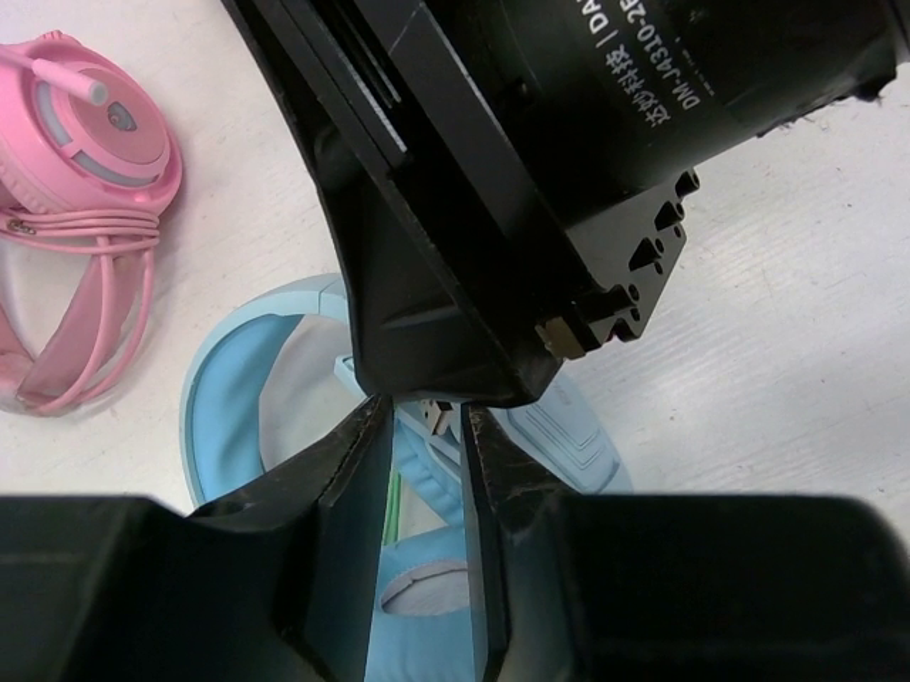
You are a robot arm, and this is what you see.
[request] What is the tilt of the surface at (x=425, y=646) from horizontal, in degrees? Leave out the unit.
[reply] 56
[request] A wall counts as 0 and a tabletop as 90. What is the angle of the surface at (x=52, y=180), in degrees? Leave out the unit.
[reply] 35
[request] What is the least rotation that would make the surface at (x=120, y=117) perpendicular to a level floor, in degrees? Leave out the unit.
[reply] 10
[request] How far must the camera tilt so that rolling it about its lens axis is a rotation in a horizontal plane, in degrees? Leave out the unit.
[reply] 17
